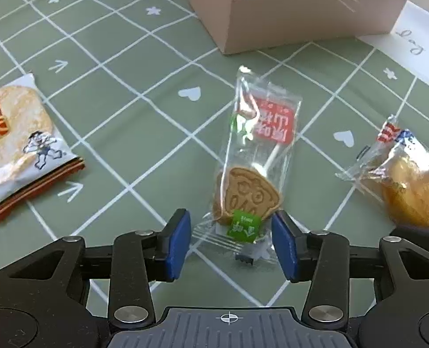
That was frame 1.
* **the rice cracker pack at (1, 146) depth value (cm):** 16
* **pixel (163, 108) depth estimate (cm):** 21
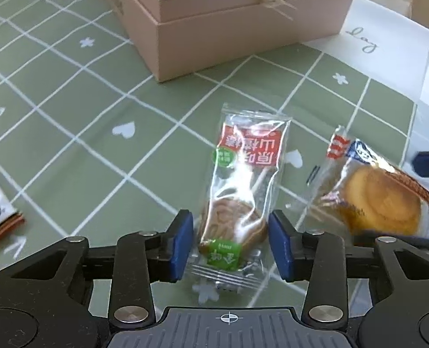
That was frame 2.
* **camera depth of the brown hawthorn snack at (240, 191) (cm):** 15
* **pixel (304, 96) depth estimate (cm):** 24
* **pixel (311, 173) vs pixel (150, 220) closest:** pixel (150, 220)
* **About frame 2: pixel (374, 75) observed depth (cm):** 26
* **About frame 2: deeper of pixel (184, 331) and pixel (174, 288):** pixel (174, 288)
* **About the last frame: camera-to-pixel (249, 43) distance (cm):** 25
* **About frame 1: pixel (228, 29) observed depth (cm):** 22
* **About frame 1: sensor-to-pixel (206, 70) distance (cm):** 23
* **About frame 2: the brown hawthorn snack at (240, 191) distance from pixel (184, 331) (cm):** 9
